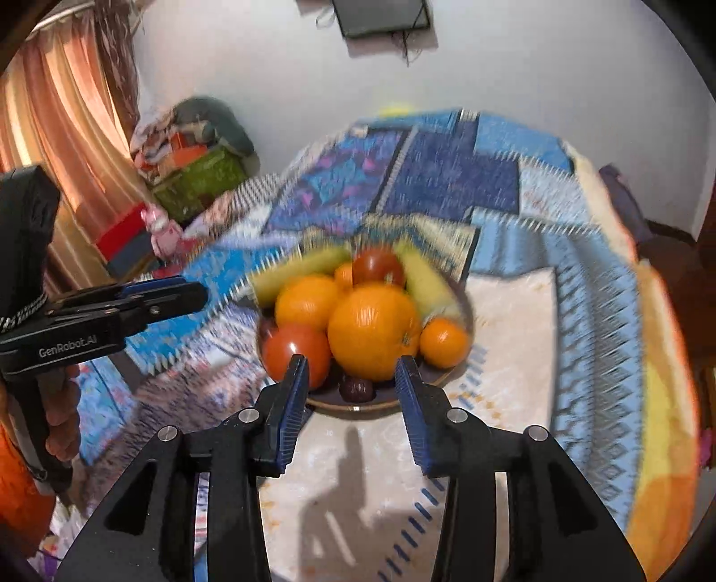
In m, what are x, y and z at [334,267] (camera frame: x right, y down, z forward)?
(-0.015, -0.029, 0.276)

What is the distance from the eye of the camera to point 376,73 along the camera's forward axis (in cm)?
97.9

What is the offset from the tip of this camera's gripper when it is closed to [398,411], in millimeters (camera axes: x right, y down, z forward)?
(34, 45, 53)

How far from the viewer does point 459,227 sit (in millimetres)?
329

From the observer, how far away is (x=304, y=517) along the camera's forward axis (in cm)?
13.4

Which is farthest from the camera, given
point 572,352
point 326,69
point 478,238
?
point 326,69

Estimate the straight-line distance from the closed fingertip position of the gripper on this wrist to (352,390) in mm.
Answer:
60

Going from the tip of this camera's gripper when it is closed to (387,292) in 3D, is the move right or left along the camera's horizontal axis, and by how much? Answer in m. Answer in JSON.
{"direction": "right", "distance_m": 0.024}

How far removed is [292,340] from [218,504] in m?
0.141

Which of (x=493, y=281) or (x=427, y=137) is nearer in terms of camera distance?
(x=493, y=281)

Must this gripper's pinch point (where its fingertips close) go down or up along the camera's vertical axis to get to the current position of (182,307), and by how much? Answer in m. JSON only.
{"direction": "up", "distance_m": 0.030}

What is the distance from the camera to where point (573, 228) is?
0.270 metres

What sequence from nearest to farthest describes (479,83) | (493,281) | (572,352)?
1. (572,352)
2. (493,281)
3. (479,83)

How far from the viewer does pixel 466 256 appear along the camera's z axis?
0.935ft

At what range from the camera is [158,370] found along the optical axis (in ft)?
0.779

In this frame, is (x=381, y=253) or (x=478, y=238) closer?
(x=381, y=253)

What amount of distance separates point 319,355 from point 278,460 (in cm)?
11.8

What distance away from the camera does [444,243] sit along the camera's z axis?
1.031ft

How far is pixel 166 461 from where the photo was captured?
51 millimetres

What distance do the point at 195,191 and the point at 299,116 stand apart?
685 mm

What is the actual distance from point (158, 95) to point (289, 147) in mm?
1188

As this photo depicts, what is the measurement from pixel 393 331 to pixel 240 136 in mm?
1624

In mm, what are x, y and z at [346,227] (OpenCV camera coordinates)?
(-5, -98, 385)

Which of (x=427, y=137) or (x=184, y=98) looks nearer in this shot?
(x=427, y=137)

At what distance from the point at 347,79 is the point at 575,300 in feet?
4.507

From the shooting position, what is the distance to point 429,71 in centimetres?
90.3

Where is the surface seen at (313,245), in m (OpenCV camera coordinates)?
(-0.048, -0.069, 0.368)
